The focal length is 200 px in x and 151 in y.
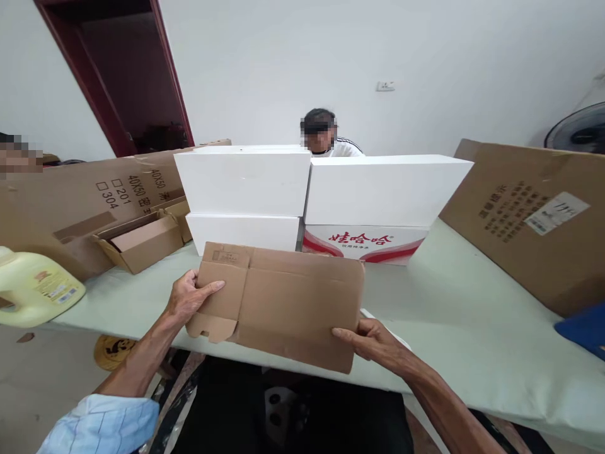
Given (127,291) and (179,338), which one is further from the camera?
(127,291)

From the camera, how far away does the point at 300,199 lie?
560mm

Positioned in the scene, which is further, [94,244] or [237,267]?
[94,244]

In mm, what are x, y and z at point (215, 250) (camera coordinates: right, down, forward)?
(-183, 65, 386)

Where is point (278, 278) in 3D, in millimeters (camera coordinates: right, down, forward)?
(-47, 130, 373)

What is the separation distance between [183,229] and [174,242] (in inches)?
2.95

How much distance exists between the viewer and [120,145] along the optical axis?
1.638m

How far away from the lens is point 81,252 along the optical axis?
0.459 meters

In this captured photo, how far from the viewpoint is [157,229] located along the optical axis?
1.857ft

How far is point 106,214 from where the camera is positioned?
519mm

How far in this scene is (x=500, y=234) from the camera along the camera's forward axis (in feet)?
2.628

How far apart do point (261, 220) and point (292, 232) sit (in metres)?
0.109

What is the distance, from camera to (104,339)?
56.4cm

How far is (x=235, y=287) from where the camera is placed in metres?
0.376

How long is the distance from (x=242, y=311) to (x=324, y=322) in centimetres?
15.1

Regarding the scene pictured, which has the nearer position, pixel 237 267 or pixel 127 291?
pixel 237 267

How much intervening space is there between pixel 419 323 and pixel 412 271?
198 millimetres

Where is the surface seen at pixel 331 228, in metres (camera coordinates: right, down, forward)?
(0.081, 0.008, 0.639)

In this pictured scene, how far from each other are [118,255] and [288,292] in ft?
1.679

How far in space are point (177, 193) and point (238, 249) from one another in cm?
59.2

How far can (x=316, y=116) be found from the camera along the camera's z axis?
1.083 m
